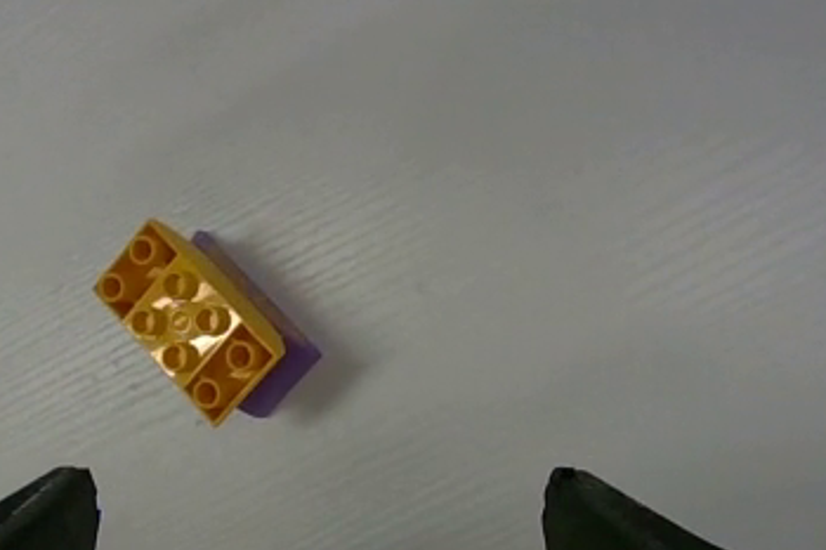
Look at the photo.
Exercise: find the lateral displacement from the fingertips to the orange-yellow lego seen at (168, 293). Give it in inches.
left: 1.8 inches
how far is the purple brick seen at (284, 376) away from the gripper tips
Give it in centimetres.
around 15.9 centimetres
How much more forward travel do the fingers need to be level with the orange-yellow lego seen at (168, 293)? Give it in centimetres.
around 12.2 centimetres
